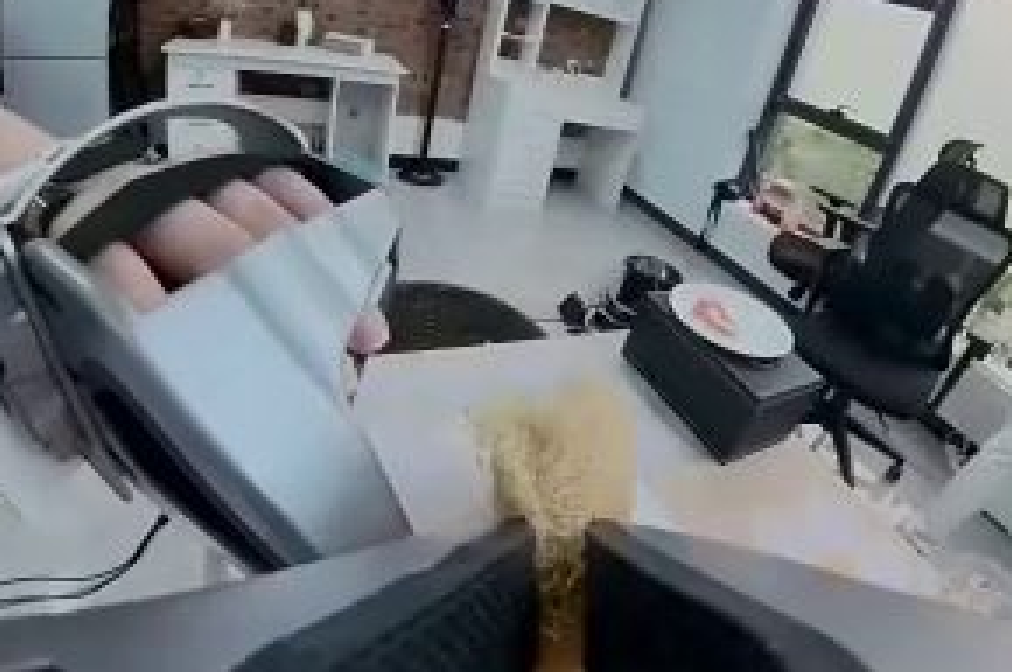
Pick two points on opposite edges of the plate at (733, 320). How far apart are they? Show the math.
Actual size ≈ 15.6 cm
Edges: (673, 289), (792, 348)
Apparent size = √((792 − 673)² + (348 − 289)²) = 133 px
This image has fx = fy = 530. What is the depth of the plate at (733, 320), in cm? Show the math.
Depth = focal length × actual size ÷ apparent size = 530 × 15.6 ÷ 133 = 62.2 cm
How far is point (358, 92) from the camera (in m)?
2.837
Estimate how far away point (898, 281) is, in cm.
181.6
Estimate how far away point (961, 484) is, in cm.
157.2
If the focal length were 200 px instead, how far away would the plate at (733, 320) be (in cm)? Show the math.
Depth = focal length × actual size ÷ apparent size = 200 × 15.6 ÷ 133 = 23.5 cm
